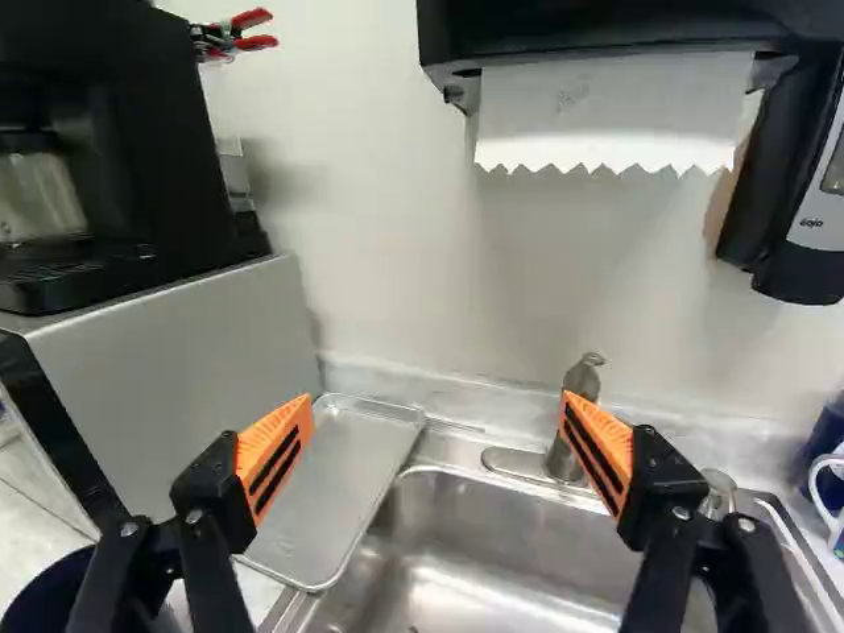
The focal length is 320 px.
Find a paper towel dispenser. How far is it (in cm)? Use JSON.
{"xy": [594, 29], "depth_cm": 21.1}
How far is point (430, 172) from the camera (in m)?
0.48
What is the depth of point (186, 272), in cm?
39.8
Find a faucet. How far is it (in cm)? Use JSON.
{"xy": [583, 379], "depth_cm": 42.3}
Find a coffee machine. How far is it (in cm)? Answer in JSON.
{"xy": [99, 172], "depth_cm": 31.6}
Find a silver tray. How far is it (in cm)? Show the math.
Position in the image: (346, 483)
Opposite edges: (287, 584), (374, 403)
Size in the image = √((374 - 287)² + (584 - 403)²) = 201 px
True size ≈ 32.1 cm
Distance = focal length × true size / size in the image = 320 × 32.1 / 201 = 51.1 cm
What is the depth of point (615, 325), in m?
0.49
